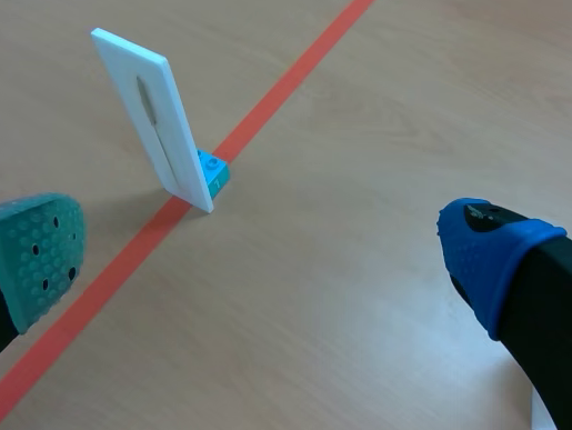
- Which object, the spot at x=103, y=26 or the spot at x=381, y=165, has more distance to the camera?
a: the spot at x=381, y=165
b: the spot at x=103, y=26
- b
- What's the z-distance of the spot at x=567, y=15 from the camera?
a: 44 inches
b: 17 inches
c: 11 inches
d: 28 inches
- b
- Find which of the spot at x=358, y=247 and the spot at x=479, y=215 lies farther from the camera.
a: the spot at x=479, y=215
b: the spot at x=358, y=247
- b
